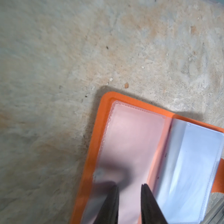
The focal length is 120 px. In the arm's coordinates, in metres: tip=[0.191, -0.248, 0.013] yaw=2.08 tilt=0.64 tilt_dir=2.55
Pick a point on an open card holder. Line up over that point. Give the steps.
Open card holder: pixel (104, 108)
Where the gripper would land: (124, 187)
Gap right in the picture ≈ -0.015 m
Gap up in the picture ≈ 0.059 m
Picture right, in the arm's axes = (cos(yaw), sin(yaw)) = (cos(2.08), sin(2.08)) = (-0.487, 0.873)
Picture up, in the arm's axes = (-sin(yaw), cos(yaw)) = (-0.873, -0.487)
Move = gap right · picture right + gap up · picture up = -0.015 · (-0.487, 0.873) + 0.059 · (-0.873, -0.487) = (-0.044, -0.042) m
Target = tip + move = (0.191, -0.248) + (-0.044, -0.042) = (0.147, -0.290) m
Distance to move = √((-0.044)² + (-0.042)²) = 0.061 m
Already lined up (within 0.02 m)? 0.061 ≥ 0.02, so no
